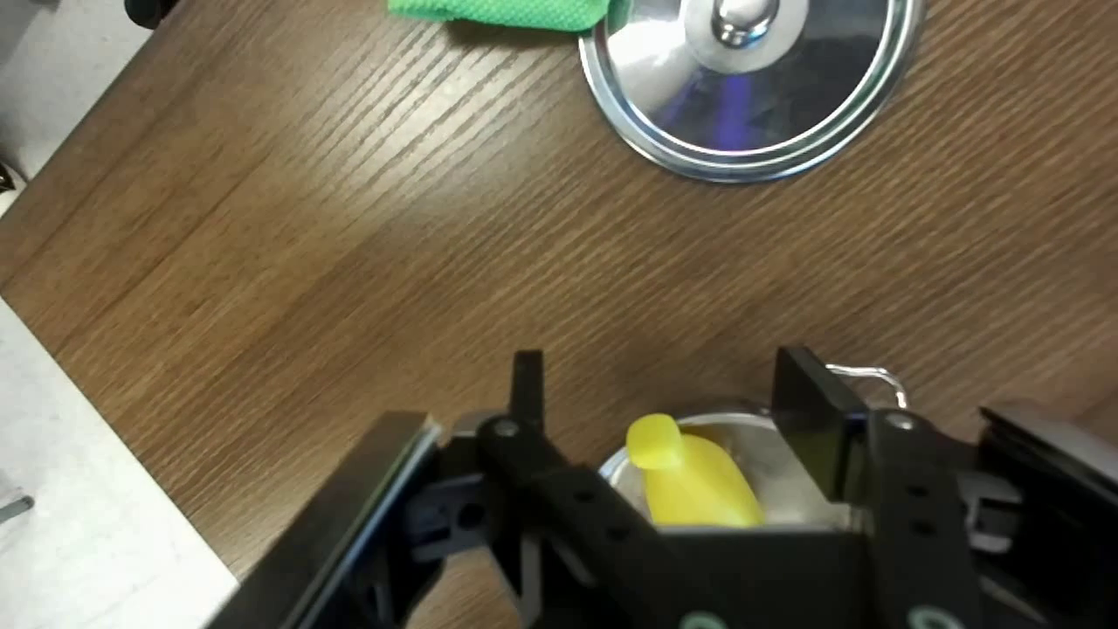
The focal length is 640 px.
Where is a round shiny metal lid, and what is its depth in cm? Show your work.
Location: (739, 84)
Opposite edges: (592, 91), (889, 91)
Apparent span = 889 - 592 = 297 px
Actual span ~ 8.6 cm
Distance from the camera = focal length * actual span / apparent span = 640 * 8.6 / 297 = 18.5 cm
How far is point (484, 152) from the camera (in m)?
0.21
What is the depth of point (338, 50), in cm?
21.4
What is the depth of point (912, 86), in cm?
18.4
